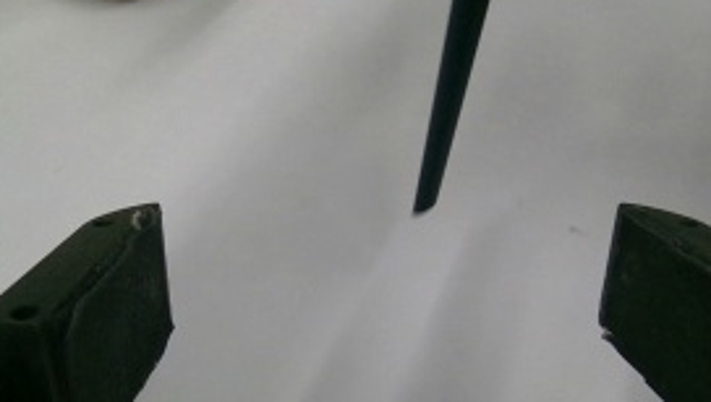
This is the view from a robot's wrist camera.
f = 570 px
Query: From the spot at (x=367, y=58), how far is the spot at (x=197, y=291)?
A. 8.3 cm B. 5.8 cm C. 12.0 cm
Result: C
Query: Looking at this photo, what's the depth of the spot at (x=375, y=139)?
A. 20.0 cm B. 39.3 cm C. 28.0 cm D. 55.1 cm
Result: A
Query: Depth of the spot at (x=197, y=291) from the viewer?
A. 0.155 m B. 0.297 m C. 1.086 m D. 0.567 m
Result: A
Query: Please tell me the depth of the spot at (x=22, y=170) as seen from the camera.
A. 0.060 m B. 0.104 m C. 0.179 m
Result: C
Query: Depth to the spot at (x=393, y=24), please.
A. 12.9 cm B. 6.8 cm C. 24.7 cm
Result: C
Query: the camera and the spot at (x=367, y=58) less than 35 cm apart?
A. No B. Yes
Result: B
